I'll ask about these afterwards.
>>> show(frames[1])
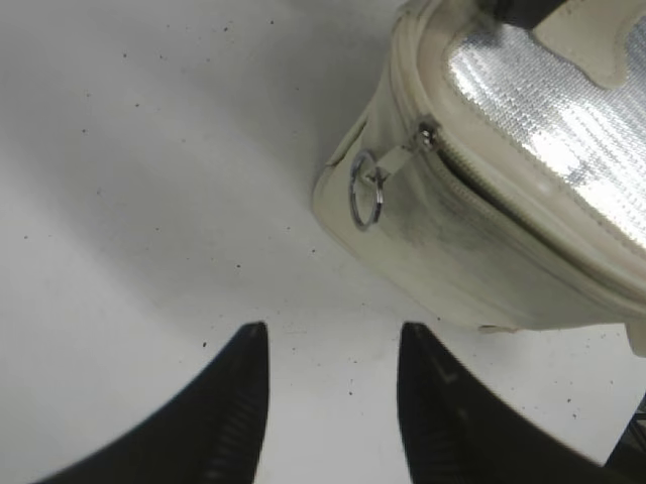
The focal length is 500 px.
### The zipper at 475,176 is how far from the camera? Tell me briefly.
Depth: 14.9 centimeters.

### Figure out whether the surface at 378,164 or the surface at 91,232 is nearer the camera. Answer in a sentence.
It's the surface at 378,164.

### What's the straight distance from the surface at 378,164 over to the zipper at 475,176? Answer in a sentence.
My estimate is 3.6 centimeters.

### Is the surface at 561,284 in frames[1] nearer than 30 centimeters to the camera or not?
yes

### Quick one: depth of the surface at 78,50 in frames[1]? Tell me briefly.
Looks like 28.0 centimeters.

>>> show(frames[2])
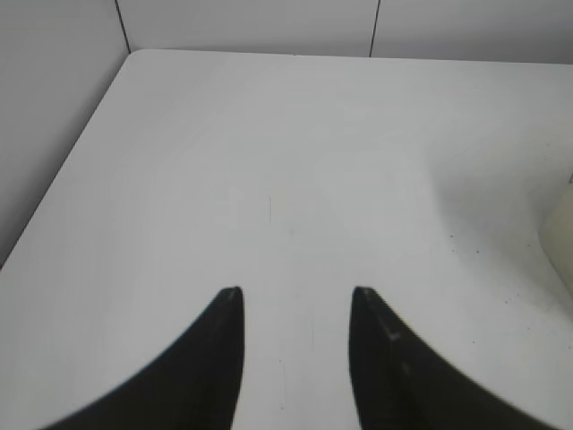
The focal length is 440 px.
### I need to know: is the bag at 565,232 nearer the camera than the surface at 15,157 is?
yes

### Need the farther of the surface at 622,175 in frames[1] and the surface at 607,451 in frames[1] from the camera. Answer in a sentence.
I'd go with the surface at 607,451 in frames[1].

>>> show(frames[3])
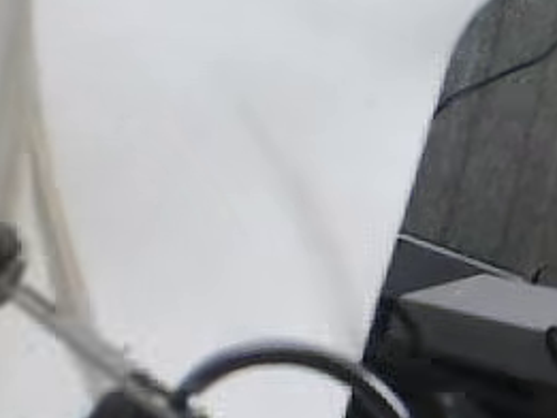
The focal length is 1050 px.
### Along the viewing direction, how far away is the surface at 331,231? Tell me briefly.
28.0 centimeters, roughly.

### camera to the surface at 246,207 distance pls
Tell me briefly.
27.4 centimeters.

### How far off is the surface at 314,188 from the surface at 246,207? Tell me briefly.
~2.0 centimeters

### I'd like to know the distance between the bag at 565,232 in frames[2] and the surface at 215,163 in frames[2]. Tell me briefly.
Approximately 36.8 centimeters.

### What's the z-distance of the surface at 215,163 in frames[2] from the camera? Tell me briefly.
Somewhere near 52.7 centimeters.

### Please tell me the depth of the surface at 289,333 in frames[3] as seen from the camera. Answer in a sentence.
I'd say 27.2 centimeters.

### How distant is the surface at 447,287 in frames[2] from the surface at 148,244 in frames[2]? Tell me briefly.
Around 29.2 centimeters.

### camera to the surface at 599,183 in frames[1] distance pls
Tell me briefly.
Roughly 15.9 centimeters.

